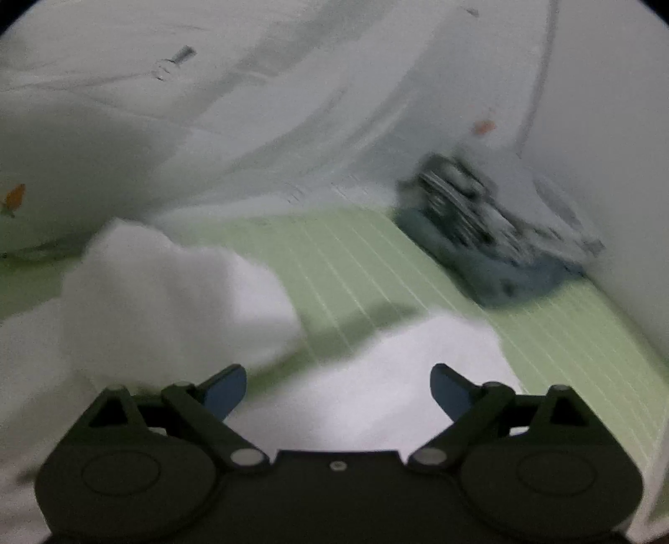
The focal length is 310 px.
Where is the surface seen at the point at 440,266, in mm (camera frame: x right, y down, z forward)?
(145, -38, 432)

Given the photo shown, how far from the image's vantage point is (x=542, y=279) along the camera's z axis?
0.398 m

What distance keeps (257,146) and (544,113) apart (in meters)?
0.580

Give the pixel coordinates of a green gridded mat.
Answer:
[418,268]

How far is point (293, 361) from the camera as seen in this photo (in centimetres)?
28.1

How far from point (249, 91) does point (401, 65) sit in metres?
0.234

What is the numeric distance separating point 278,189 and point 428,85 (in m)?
0.307

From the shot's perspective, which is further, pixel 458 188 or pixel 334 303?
pixel 458 188

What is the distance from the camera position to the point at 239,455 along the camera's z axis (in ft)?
0.182

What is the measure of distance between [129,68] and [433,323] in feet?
1.383

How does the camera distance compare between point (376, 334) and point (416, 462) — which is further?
point (376, 334)

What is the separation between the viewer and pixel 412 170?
56.1 cm

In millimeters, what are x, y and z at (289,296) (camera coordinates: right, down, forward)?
(-56, 3, 346)

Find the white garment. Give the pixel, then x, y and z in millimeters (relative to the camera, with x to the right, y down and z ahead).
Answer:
(376, 377), at (34, 76, 273)

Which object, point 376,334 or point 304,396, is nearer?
point 304,396

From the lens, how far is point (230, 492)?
0.045m

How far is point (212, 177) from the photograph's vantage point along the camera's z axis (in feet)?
1.267

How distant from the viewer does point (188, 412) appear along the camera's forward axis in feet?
0.234

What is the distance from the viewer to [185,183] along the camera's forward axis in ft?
1.212
